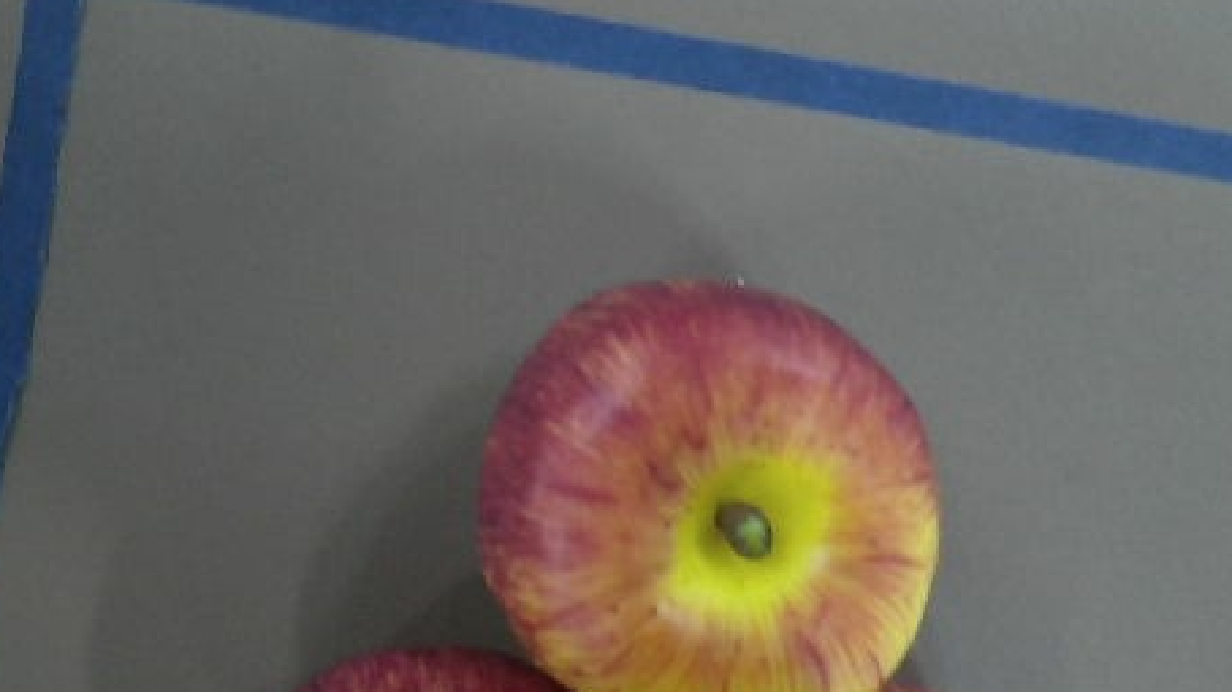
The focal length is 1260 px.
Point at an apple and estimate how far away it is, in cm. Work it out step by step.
Position in the image: (712, 489)
Edges: (481, 479), (938, 513)
Apparent span = sqrt((938 - 481)^2 + (513 - 479)^2) = 458 px
Physical span: about 6.5 cm
Depth = focal length * physical span / apparent span = 1260 * 6.5 / 458 = 17.9 cm
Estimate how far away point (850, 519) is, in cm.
17.4
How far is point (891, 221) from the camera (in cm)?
23.7
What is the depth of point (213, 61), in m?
0.222
